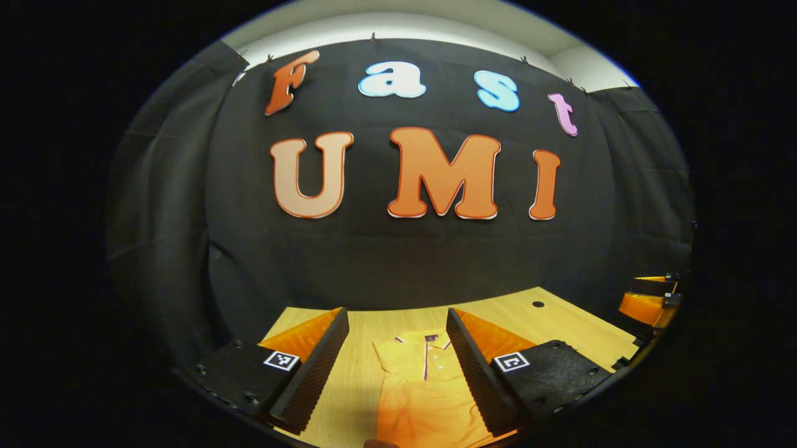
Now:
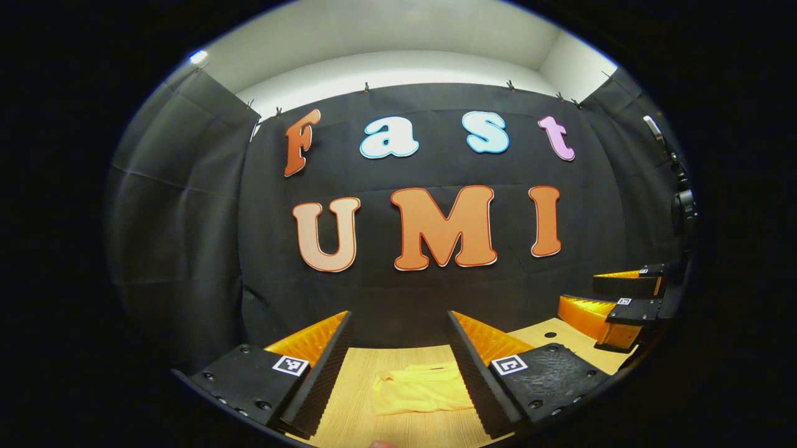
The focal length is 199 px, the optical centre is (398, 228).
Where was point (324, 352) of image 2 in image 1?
on the gripper
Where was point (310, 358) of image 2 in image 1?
on the gripper
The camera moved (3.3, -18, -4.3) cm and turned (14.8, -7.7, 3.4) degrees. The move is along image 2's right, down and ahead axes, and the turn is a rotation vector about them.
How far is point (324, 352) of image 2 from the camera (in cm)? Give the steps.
In image 1: it moves with the camera, so can't triangulate
Depth ≈ 7.9 cm
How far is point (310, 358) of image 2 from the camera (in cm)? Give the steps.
In image 1: it moves with the camera, so can't triangulate
Depth ≈ 7.1 cm
